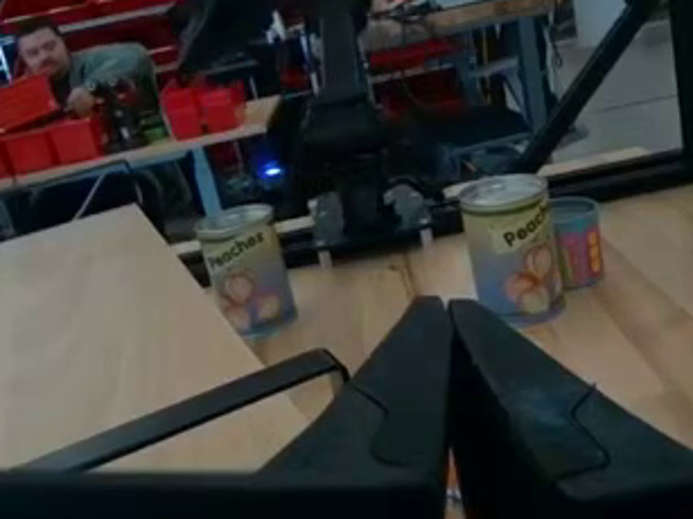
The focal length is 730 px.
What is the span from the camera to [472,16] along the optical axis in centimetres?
211.0

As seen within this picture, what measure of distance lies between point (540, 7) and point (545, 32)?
181mm

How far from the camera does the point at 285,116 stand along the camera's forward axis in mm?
2679

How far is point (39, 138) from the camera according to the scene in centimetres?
232.1

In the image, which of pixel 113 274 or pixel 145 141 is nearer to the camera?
pixel 113 274

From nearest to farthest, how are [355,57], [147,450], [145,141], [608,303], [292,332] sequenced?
[147,450], [608,303], [292,332], [355,57], [145,141]

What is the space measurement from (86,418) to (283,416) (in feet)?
0.222

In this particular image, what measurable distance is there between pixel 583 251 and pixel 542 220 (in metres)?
0.066

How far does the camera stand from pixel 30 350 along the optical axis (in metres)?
0.298

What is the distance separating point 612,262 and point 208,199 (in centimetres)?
223.7

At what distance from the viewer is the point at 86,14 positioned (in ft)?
13.074

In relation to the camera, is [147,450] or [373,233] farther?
[373,233]

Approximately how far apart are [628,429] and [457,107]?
116.98 inches

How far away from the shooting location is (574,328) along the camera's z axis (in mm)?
527

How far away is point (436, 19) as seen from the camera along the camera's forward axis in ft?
6.964

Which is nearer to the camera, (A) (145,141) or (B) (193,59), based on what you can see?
(B) (193,59)

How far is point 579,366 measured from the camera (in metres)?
0.479

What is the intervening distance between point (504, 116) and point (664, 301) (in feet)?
7.505

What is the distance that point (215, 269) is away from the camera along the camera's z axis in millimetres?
638

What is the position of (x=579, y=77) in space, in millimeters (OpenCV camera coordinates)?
(240, -187, 728)

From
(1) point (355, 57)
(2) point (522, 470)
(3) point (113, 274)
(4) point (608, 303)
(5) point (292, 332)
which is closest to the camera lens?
(2) point (522, 470)

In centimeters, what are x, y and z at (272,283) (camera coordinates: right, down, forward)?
(-6.3, 2.0, 64.4)

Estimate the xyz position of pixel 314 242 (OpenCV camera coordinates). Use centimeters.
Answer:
(-3.2, -1.9, 78.5)
